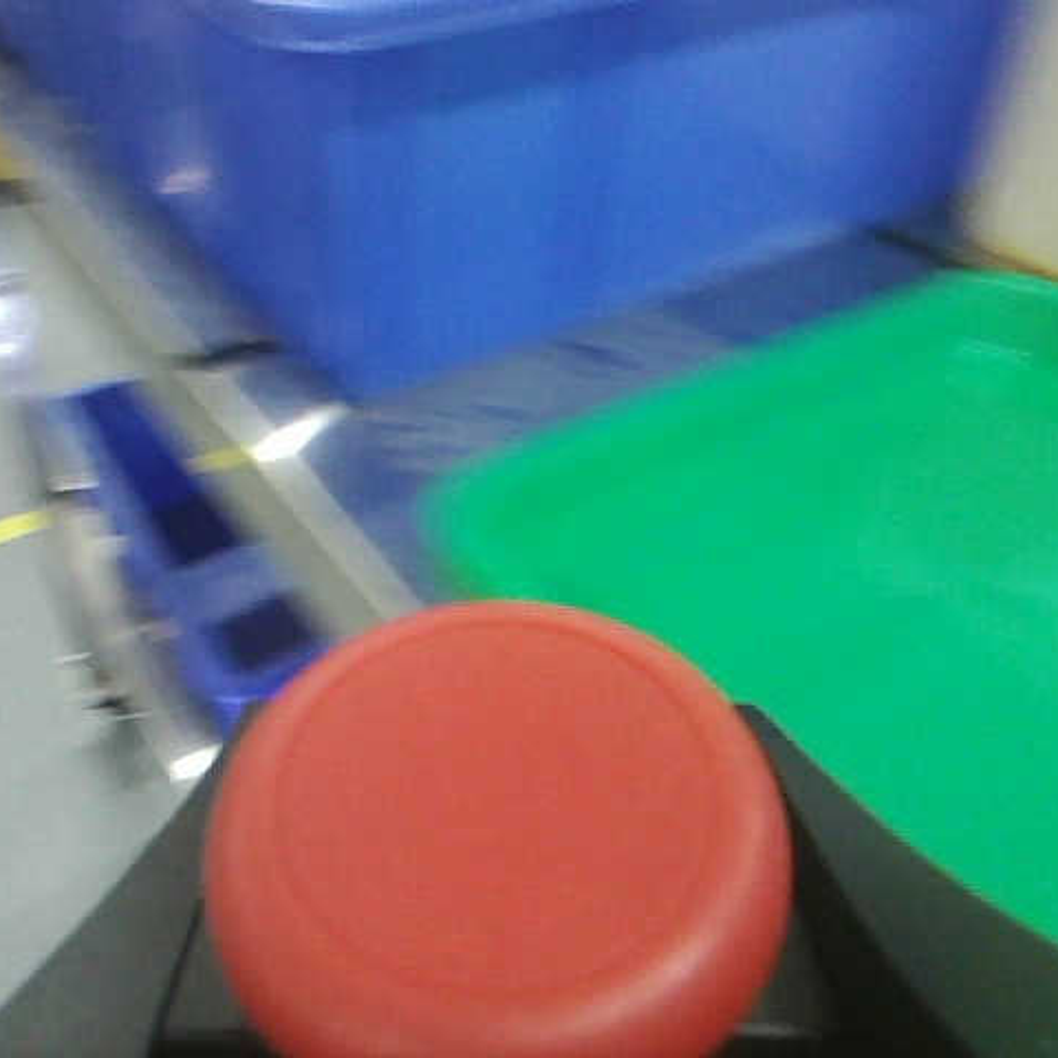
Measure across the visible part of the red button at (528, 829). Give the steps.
Actual size ≈ 4.3 cm
Edge pixels: (210, 829), (785, 829)
Size in the image = 785 − 210 = 575 px
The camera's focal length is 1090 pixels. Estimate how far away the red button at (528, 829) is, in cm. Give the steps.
Distance = focal length × actual size ÷ size in the image = 1090 × 4.3 ÷ 575 = 8.2 cm
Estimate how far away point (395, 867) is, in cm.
7.7
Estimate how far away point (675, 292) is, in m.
0.541
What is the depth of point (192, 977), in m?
0.079
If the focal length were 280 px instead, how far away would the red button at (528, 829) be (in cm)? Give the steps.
Distance = focal length × actual size ÷ size in the image = 280 × 4.3 ÷ 575 = 2.1 cm
